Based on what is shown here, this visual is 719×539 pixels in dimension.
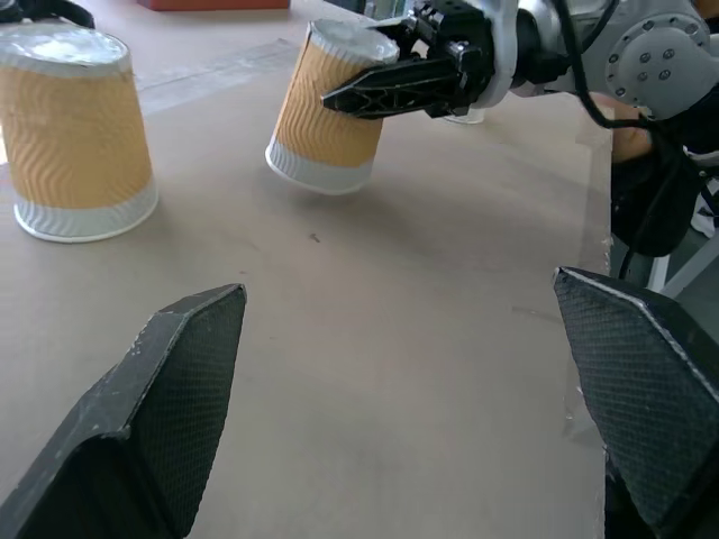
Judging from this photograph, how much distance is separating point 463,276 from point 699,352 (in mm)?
206

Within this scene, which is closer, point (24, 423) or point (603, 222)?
point (24, 423)

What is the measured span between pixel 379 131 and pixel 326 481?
0.216 m

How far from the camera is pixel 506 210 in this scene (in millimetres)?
345

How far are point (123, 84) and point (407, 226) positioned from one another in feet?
0.583

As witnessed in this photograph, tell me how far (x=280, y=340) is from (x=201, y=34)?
438 mm

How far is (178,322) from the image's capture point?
0.237 feet

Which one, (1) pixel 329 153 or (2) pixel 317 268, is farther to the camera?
(1) pixel 329 153

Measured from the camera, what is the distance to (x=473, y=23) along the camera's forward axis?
24.4 centimetres

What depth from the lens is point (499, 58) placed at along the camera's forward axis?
9.88 inches

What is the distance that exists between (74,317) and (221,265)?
2.74 inches

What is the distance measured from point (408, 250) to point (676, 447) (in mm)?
216

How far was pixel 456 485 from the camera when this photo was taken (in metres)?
0.169

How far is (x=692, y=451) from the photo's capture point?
2.40 inches

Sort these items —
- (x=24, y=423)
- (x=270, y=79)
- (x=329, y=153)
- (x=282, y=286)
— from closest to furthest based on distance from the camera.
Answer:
(x=24, y=423), (x=282, y=286), (x=329, y=153), (x=270, y=79)

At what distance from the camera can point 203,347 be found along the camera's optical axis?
7.8cm

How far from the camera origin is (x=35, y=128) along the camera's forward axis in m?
0.196

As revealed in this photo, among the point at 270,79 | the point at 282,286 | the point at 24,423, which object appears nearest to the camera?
the point at 24,423

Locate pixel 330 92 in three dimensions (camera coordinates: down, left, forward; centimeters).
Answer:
(-10.4, 1.7, 25.4)

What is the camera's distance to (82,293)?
19.5 centimetres

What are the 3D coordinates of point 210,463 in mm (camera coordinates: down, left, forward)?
(34, 27, 78)

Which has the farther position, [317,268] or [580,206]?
[580,206]

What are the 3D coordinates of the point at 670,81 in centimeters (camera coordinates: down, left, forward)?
(-12.4, -19.9, 28.3)
